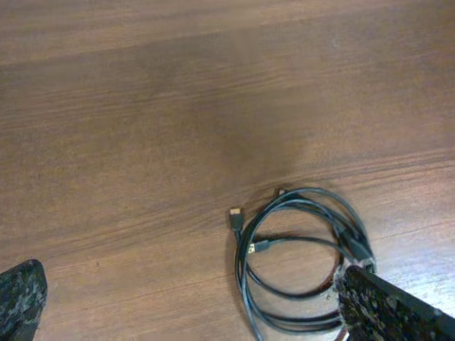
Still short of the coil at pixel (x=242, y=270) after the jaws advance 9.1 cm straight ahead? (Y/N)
Y.
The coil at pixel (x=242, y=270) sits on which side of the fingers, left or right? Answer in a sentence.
For the coil at pixel (x=242, y=270), it's right.
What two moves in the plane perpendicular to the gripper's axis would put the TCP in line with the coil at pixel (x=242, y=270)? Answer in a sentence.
It's 5.2 cm to the right and 19.9 cm down.
